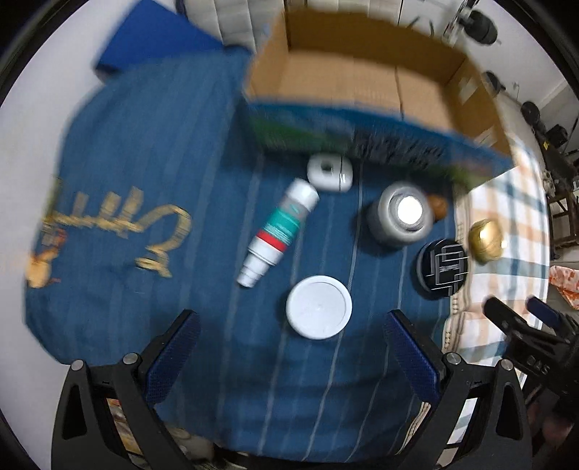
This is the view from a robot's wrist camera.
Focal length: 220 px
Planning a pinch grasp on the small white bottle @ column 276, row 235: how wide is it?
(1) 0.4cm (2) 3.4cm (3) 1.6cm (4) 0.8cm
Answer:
2
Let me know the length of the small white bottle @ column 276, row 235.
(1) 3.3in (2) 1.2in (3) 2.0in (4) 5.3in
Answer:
4
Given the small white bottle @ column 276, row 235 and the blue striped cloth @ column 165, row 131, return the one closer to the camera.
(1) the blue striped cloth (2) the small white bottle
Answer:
2
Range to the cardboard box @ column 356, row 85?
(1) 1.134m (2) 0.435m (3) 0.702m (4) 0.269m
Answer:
4
